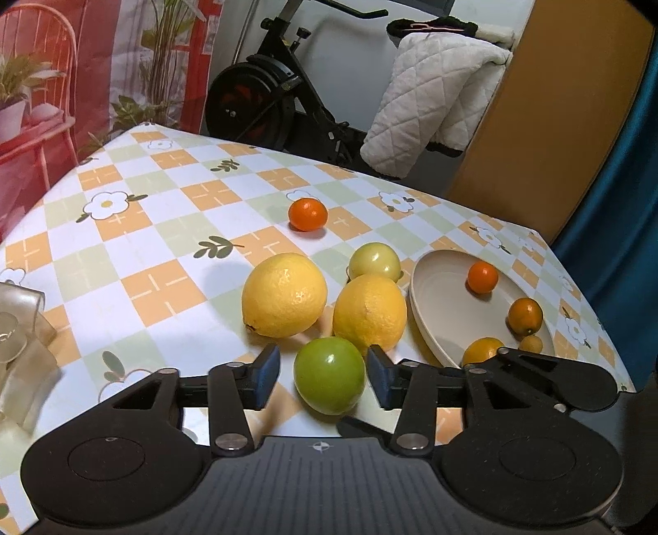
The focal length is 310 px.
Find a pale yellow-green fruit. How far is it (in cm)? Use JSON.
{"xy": [374, 261], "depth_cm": 25.6}
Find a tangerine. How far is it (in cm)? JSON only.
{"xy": [307, 214], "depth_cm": 30.4}
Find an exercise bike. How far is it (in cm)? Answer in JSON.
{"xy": [263, 94], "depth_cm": 103.0}
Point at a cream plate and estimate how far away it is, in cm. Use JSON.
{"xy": [436, 296], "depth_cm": 30.0}
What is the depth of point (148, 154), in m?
0.359
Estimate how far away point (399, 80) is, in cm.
71.3
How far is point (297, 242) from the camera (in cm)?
30.7
